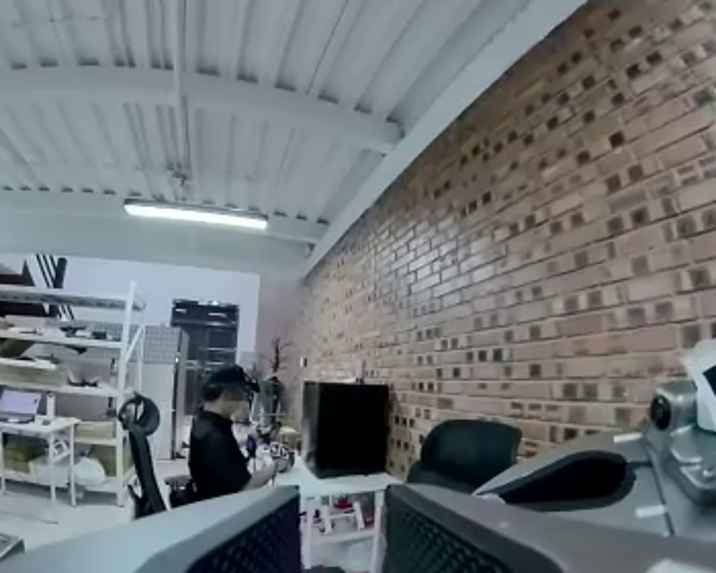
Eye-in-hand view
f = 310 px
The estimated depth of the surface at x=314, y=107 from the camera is 2270mm.
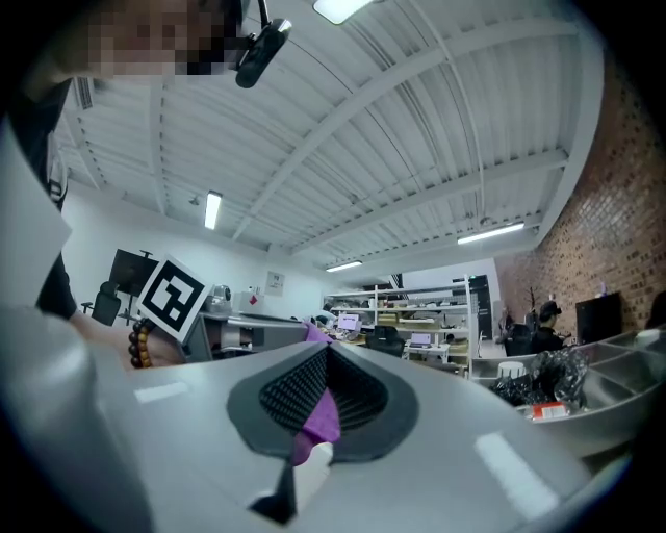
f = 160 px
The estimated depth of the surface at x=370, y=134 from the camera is 1658mm.
